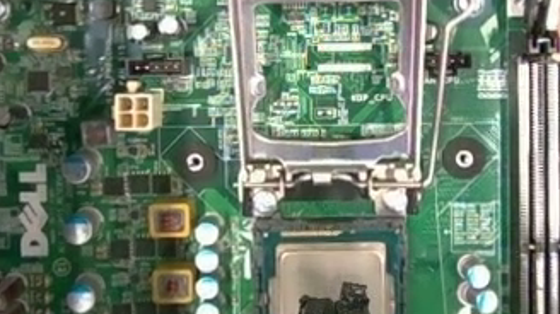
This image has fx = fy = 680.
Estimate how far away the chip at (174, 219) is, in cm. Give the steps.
Real span ≈ 1.2 cm
Endpoints: (147, 219), (192, 219)
Apparent span = 192 - 147 = 45 px
Depth = focal length · real span / apparent span = 680 · 1.2 / 45 = 18.1 cm
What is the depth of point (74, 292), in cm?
18.0
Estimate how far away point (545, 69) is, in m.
0.184
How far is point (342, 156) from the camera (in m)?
0.184
